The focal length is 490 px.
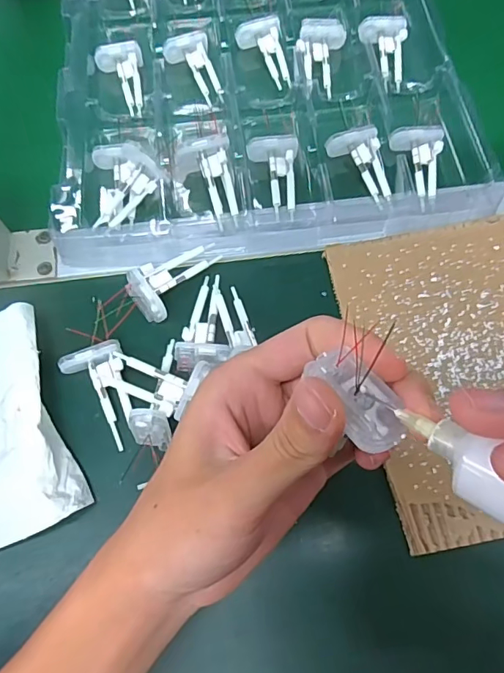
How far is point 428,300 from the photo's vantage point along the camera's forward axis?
12.67 inches

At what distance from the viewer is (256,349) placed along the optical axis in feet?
0.635

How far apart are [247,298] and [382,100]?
0.612ft

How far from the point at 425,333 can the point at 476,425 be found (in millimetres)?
202

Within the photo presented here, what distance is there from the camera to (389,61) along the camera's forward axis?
40.5 cm

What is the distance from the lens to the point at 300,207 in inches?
13.96

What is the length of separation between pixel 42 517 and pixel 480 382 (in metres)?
0.264

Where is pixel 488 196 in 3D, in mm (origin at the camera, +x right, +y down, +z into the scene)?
(170, -101, 354)

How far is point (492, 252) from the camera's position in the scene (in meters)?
0.333

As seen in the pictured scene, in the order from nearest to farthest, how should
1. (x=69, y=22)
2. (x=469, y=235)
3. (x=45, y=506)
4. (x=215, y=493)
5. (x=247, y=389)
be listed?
(x=215, y=493) → (x=247, y=389) → (x=45, y=506) → (x=469, y=235) → (x=69, y=22)

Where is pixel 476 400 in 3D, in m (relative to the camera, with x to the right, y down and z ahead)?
(0.055, 0.016, 0.121)

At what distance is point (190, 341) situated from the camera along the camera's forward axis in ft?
1.002

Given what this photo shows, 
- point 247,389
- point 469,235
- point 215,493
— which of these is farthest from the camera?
point 469,235

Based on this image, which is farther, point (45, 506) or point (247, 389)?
point (45, 506)

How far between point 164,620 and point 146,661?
0.025m

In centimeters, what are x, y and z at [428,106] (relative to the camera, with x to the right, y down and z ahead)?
(14.2, -18.4, 39.4)

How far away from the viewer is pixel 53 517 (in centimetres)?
26.6

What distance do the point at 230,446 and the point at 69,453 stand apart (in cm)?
14.9

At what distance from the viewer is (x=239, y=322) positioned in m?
0.313

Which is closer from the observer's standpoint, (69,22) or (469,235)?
(469,235)

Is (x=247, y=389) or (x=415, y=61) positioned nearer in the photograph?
(x=247, y=389)

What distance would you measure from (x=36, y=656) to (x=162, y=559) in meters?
0.075

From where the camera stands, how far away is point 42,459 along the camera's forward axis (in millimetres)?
274
